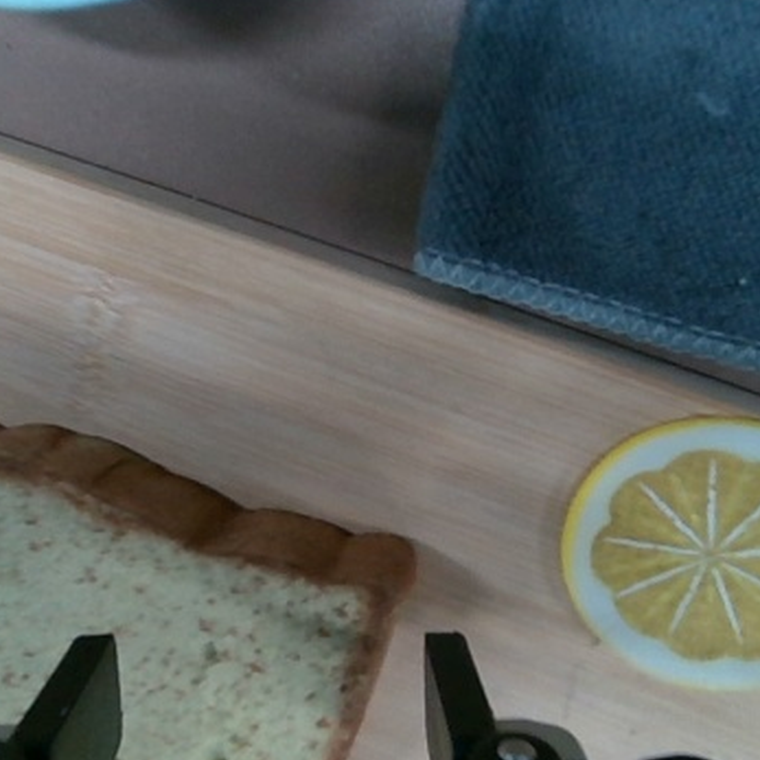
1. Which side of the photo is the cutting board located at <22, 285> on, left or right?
Left
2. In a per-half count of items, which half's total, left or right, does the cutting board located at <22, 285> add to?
Left
